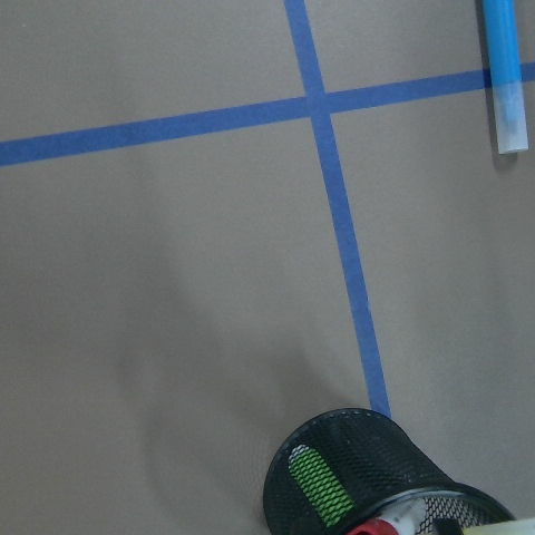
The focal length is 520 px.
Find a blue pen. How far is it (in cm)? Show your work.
Position in the image: (501, 27)
Endpoints: (490, 77), (520, 74)
Apparent span = sqrt((520 - 490)^2 + (77 - 74)^2) = 30 px
Actual span: about 1.5 cm
Depth = focal length * actual span / apparent span = 520 * 1.5 / 30 = 26.0 cm
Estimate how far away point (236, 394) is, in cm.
24.7
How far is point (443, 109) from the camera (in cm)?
27.0
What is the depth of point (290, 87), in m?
0.25
